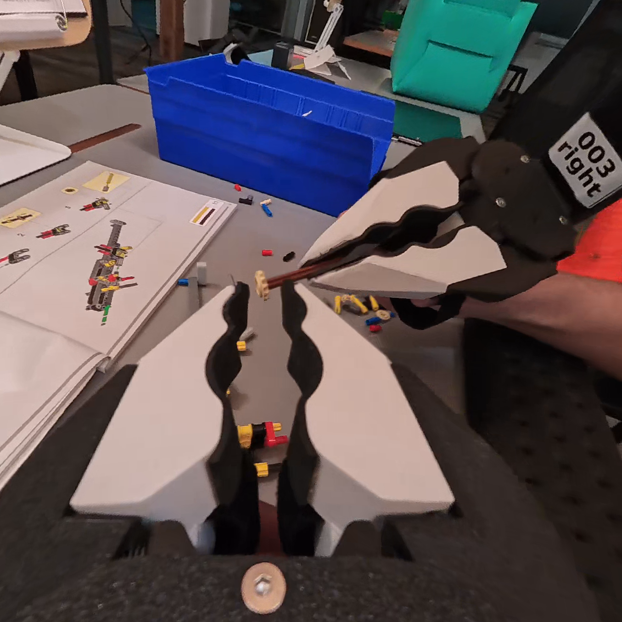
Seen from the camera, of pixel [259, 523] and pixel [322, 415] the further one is pixel [259, 523].
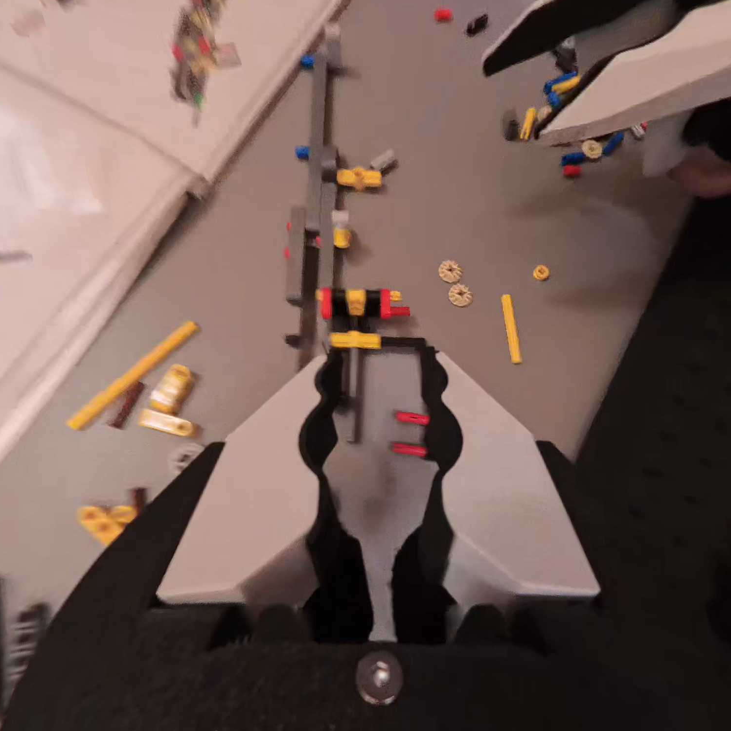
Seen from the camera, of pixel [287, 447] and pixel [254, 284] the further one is pixel [254, 284].
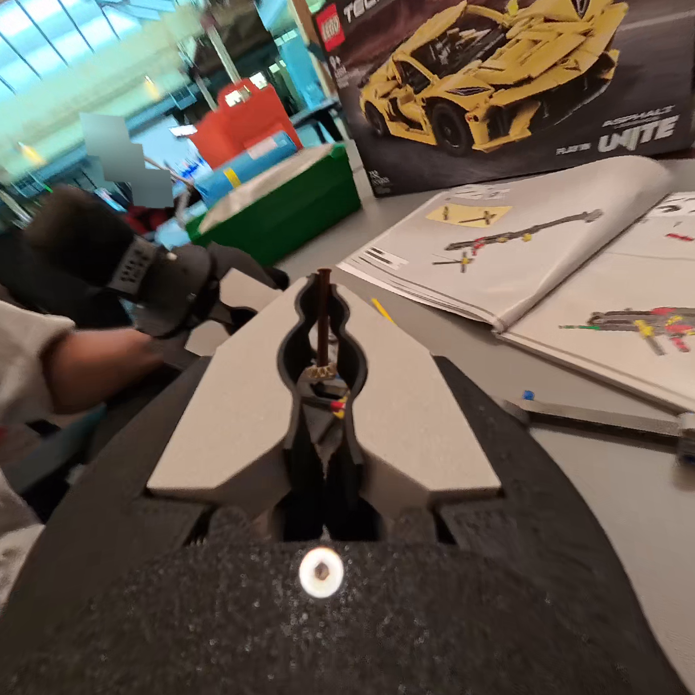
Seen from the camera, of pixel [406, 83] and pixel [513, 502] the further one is pixel [406, 83].
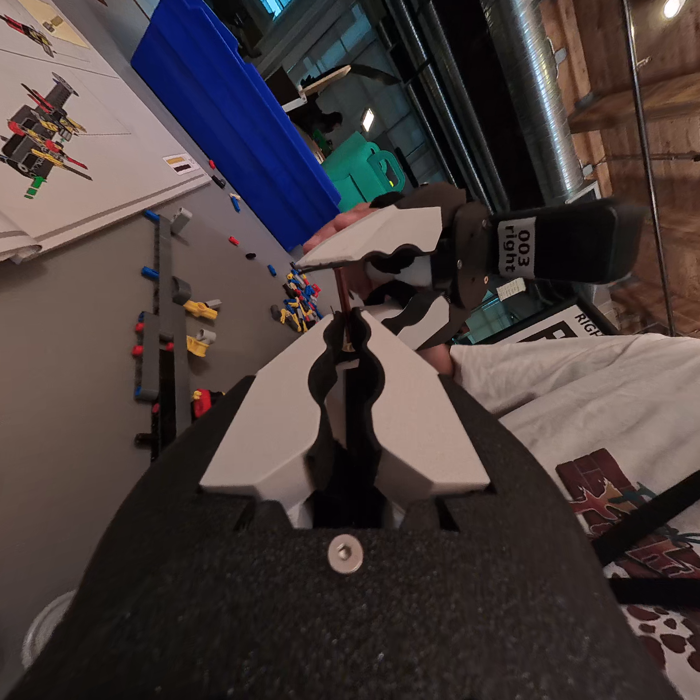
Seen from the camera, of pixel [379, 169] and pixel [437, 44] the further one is pixel [437, 44].
